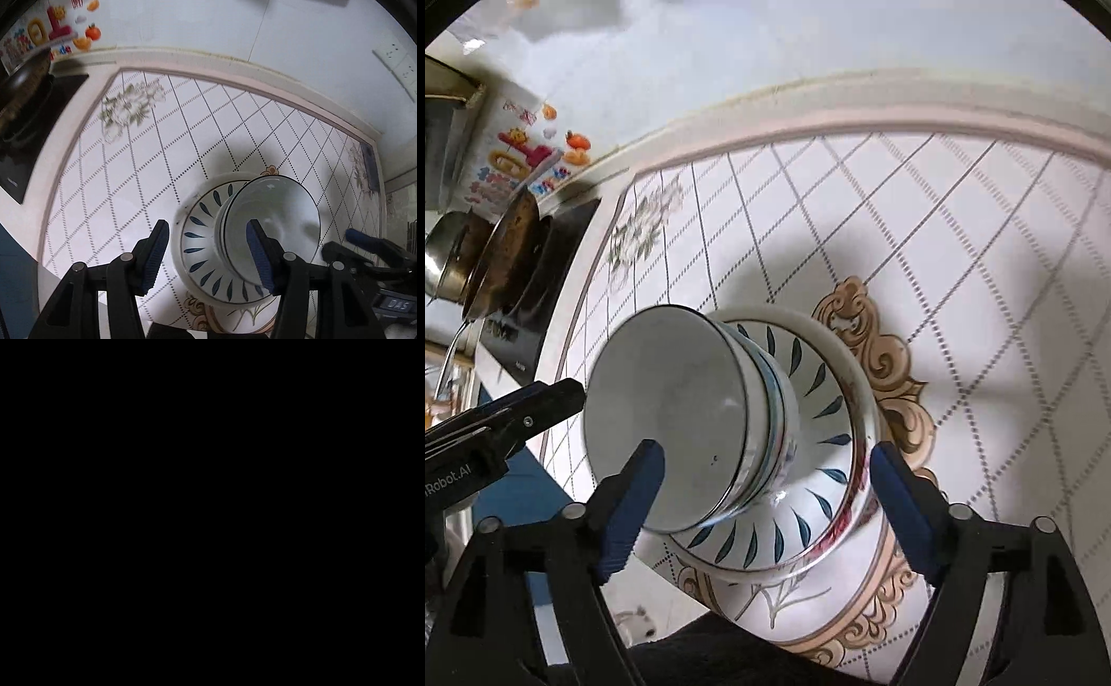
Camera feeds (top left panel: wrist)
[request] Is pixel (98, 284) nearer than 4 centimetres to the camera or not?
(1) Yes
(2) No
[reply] 2
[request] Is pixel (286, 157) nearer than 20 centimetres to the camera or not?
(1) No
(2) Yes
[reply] 1
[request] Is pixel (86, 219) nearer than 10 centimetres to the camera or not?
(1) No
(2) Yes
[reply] 1
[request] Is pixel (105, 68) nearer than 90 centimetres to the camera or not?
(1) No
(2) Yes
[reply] 2
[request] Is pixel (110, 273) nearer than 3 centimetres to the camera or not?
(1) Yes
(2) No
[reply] 2
